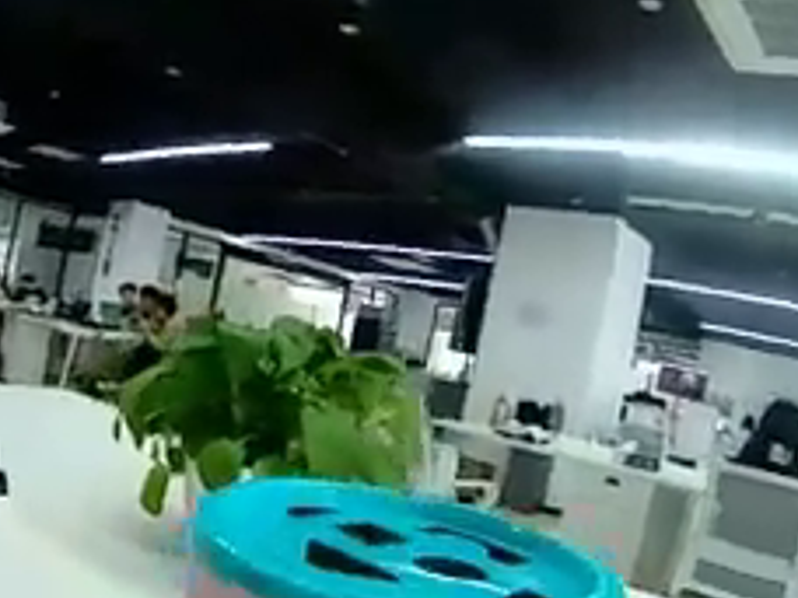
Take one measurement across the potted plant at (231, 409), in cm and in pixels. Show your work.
True size ≈ 33.5 cm
Edges: (120, 422), (412, 389)
Apparent size = sqrt((412 - 120)^2 + (422 - 389)^2) = 294 px
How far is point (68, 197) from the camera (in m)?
6.15
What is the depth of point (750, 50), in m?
2.31
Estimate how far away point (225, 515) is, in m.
0.32
